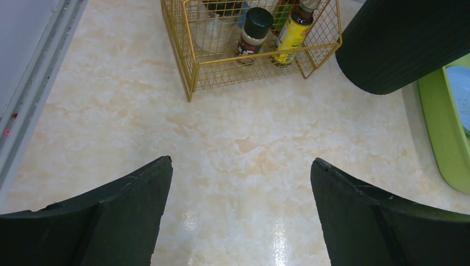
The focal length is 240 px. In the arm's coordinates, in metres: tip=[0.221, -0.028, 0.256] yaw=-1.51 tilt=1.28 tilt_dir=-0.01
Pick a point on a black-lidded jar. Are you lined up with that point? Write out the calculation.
Black-lidded jar: at (258, 22)
Spot straight below the gripper: (201, 206)
Offset right in the picture ≈ 0.051 m
Offset up in the picture ≈ 0.238 m
Picture right, in the arm's axes = (cos(yaw), sin(yaw)) = (cos(-1.51), sin(-1.51)) = (0.061, -0.998)
Picture up, in the arm's axes = (-sin(yaw), cos(yaw)) = (0.998, 0.061)
Move = offset right × picture right + offset up × picture up = 0.051 × (0.061, -0.998) + 0.238 × (0.998, 0.061) = (0.241, -0.036) m
Goal = tip + move = (0.221, -0.028) + (0.241, -0.036) = (0.462, -0.064) m
Length of the move = √(0.241² + (-0.036)²) = 0.244 m
Lined up (within 0.02 m)? 0.244 ≥ 0.02, so no
